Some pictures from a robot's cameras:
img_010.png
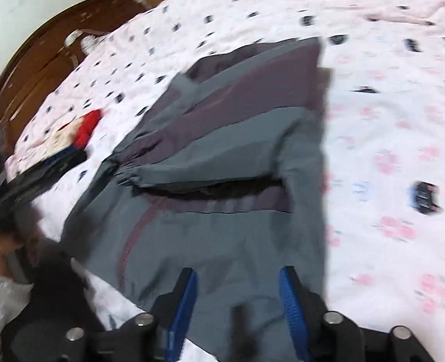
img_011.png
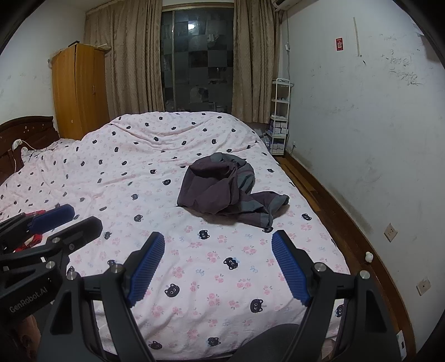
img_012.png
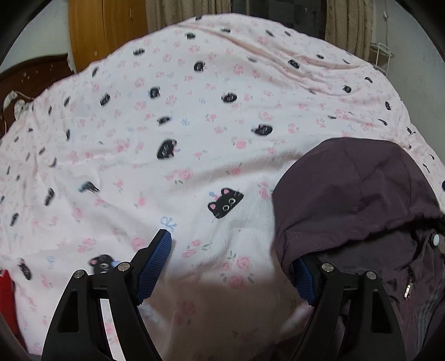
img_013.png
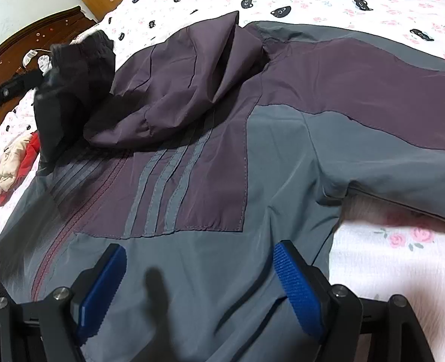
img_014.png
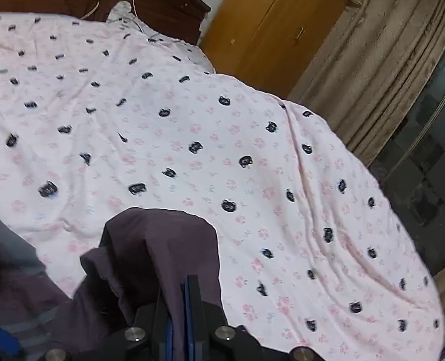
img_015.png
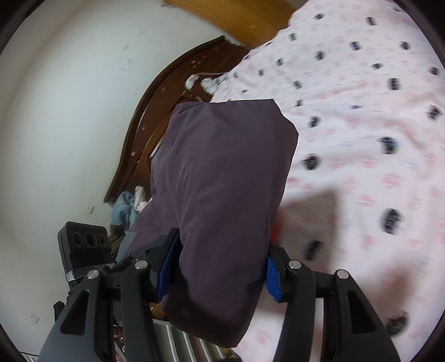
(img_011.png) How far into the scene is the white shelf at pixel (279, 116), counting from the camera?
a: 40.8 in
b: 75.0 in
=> b
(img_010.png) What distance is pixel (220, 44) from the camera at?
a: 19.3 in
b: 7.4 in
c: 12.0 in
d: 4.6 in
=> a
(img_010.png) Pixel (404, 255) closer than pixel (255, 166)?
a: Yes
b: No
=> a
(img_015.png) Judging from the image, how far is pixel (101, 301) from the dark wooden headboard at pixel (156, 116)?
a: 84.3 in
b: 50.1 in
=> b
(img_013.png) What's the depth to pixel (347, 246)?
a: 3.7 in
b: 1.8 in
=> a
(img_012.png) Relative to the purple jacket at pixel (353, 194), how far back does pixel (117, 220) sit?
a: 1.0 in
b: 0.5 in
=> a
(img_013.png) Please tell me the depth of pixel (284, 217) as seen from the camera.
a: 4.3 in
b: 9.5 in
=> a
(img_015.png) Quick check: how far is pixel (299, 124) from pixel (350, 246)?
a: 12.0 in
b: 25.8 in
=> a
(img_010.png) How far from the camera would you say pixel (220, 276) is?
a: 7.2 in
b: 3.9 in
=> a
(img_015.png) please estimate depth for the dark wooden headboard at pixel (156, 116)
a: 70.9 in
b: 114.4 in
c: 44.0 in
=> c
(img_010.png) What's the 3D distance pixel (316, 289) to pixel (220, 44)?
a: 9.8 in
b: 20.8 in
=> b
